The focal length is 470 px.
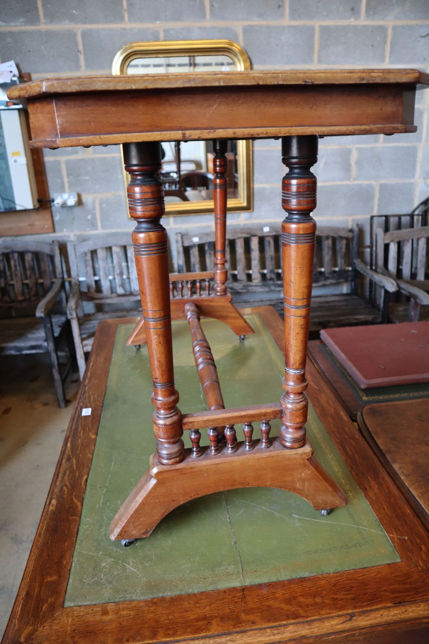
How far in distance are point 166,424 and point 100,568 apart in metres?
0.34

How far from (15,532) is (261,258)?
98.0 inches

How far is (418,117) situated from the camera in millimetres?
3467

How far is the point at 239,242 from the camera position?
3.45 meters

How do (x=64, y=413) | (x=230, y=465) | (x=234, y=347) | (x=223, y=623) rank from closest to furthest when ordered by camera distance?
(x=223, y=623), (x=230, y=465), (x=234, y=347), (x=64, y=413)

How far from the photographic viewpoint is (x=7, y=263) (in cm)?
339

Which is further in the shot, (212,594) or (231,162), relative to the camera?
(231,162)

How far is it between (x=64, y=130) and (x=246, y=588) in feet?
3.16

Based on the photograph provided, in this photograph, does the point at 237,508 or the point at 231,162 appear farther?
the point at 231,162

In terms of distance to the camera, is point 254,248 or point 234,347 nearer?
point 234,347

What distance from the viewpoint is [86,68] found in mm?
3098

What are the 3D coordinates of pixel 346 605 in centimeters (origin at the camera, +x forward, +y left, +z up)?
(92, -26, -56)

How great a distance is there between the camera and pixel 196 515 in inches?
46.3

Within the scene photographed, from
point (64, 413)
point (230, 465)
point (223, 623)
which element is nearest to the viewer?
point (223, 623)

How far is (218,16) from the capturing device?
309 cm

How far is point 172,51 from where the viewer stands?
123 inches

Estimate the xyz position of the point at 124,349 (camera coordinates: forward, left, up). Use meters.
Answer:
(2.22, 0.43, -0.13)

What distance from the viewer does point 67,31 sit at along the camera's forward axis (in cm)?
303

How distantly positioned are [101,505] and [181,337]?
1.23 m

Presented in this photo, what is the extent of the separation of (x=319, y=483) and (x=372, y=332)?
1182 mm

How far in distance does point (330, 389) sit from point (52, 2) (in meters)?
2.97

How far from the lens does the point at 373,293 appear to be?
11.7ft

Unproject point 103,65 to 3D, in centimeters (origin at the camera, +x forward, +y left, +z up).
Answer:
(310, 73, 170)
